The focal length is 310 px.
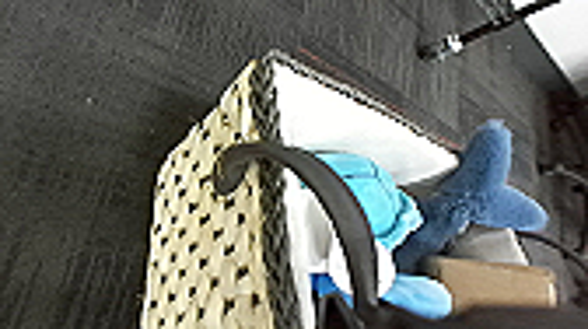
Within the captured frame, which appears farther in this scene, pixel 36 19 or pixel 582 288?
pixel 582 288

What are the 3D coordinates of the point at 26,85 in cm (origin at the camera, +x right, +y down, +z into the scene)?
(-29.9, -9.9, 35.2)

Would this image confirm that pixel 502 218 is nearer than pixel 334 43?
Yes

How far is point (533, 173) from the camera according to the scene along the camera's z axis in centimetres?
135.8

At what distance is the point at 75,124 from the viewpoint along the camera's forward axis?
376mm

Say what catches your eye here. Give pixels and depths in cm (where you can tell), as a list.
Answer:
- basket (204, 253)
- shelf wheel (442, 43): 85.7 cm

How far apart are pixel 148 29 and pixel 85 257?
0.315m

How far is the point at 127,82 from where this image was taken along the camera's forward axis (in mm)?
419

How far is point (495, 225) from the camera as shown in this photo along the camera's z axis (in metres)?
0.380

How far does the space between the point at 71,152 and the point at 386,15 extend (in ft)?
2.627

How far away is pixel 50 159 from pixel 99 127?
0.064 m

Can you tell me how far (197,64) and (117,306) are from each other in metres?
0.352

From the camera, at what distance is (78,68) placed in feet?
1.268

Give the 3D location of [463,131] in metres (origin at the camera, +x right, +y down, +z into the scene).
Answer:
(0.560, -0.136, 1.007)

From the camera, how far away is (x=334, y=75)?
0.675 meters

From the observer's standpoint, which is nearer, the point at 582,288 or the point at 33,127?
the point at 33,127

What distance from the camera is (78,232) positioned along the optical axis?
1.187ft

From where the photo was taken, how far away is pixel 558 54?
4.556ft
